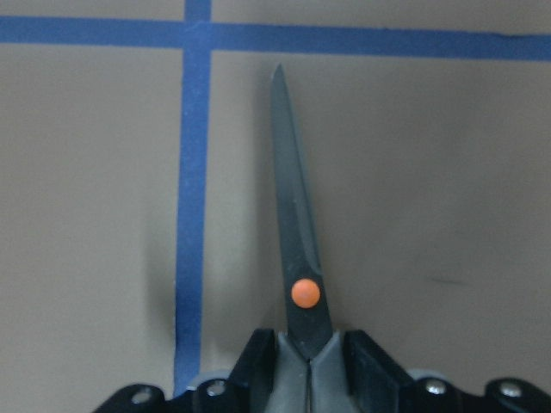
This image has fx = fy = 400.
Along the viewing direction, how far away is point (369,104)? about 0.146 m
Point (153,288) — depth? about 0.151 m
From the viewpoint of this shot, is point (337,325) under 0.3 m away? yes
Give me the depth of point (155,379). about 0.153 m
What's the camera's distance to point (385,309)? about 0.150 m
